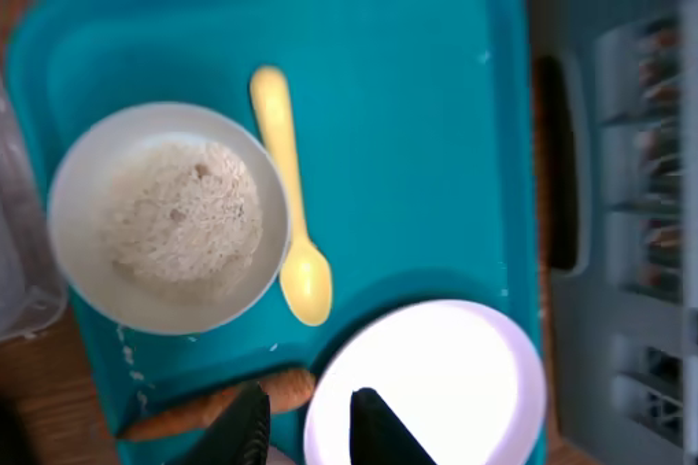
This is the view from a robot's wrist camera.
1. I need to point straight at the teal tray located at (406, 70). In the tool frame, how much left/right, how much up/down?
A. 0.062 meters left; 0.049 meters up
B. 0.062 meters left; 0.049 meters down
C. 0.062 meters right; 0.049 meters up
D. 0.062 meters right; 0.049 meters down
C
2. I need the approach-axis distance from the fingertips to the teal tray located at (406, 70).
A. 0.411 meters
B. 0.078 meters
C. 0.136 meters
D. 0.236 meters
D
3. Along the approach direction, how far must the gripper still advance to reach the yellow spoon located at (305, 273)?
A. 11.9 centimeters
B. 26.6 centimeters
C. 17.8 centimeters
C
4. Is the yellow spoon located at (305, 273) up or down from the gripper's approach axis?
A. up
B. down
B
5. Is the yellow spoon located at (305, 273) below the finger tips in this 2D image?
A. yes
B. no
B
